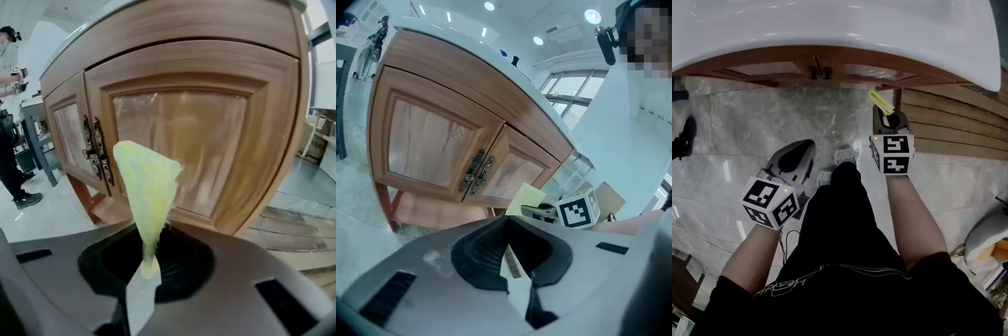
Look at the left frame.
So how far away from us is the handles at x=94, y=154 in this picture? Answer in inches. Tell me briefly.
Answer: Roughly 7.3 inches.
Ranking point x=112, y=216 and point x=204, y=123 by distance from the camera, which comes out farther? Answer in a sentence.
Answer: It would be point x=112, y=216.
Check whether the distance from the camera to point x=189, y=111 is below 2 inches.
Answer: No
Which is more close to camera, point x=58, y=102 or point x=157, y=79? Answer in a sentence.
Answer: The nearer one is point x=157, y=79.
